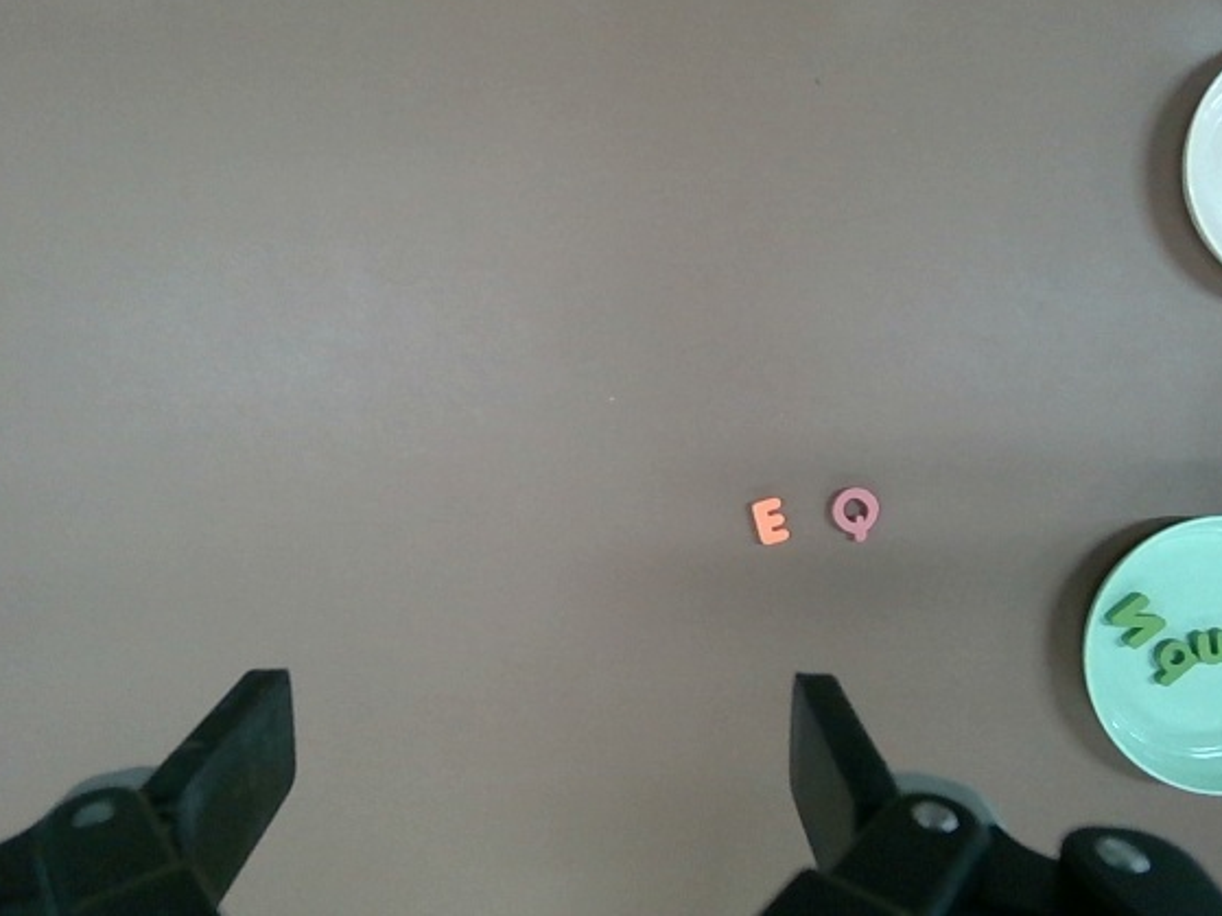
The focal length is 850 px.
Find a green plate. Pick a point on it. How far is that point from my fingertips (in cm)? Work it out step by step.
Where the fingertips would meet: at (541, 721), depth ≈ 16.4 cm
Green plate: at (1207, 731), depth ≈ 62.0 cm
Forward = object depth - fingertip depth = 62.0 - 16.4 = 45.6 cm
Right of the fingertips ≈ 46.3 cm
Down from the fingertips ≈ 18.2 cm
Straight-line distance = √(forward² + right² + down²) = √(45.6² + 46.3² + 18.2²) = 67.5 cm
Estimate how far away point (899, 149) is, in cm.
62.1
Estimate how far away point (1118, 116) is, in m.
0.622
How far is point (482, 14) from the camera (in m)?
0.618
